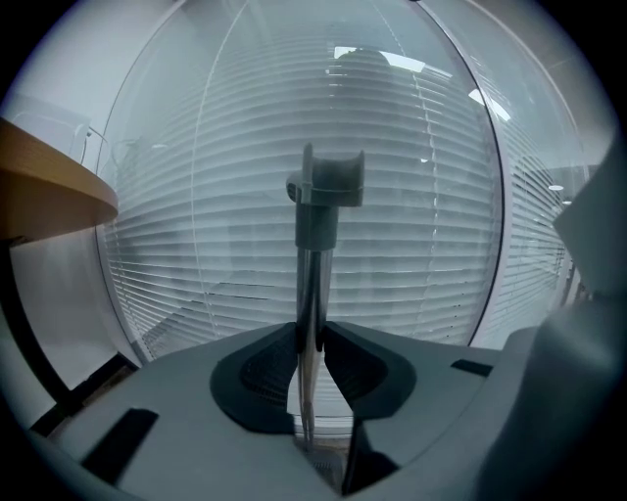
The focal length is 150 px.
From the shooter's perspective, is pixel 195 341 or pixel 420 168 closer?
pixel 420 168

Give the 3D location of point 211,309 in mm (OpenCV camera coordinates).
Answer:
(-182, 106, 220)

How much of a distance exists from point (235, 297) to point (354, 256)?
7.35 inches

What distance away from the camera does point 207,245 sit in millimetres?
192

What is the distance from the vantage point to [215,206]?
18.0 centimetres

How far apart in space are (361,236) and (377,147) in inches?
4.59

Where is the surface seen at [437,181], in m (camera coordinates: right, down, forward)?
(0.171, -0.095, 0.159)

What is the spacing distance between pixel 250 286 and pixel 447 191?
1.037 feet

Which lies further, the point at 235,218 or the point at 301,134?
the point at 235,218

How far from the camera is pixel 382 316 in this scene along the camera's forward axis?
0.669 ft

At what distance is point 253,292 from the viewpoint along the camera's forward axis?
20.4 cm

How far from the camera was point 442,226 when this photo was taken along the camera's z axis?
0.563 ft

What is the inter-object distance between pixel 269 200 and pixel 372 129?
0.528 feet

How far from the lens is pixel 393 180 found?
163 mm

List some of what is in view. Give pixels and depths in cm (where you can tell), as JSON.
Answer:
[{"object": "grey grip", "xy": [329, 186]}, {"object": "blinds", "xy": [431, 254], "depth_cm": 18.1}]

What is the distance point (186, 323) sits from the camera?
23.5cm

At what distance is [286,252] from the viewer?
7.44 inches

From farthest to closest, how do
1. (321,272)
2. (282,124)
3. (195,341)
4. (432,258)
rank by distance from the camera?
(195,341) > (432,258) > (282,124) > (321,272)
